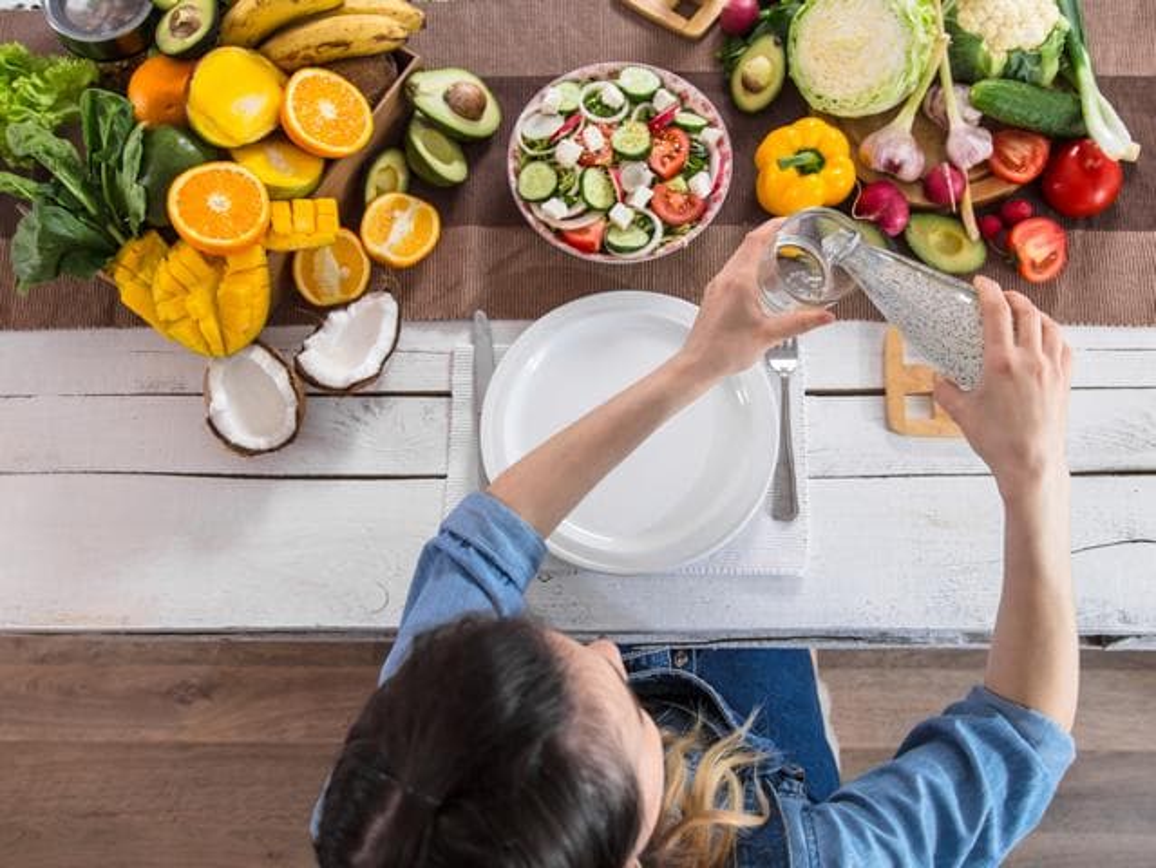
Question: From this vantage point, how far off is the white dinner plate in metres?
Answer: 1.26

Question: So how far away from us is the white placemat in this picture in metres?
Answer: 1.24

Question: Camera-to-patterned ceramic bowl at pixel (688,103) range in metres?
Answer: 1.30

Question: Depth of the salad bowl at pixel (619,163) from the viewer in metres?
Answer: 1.29

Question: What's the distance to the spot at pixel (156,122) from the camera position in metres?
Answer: 1.24

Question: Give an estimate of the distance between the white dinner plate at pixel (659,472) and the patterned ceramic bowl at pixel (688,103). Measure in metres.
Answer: 0.35

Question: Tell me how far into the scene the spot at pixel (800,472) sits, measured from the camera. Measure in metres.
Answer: 1.26

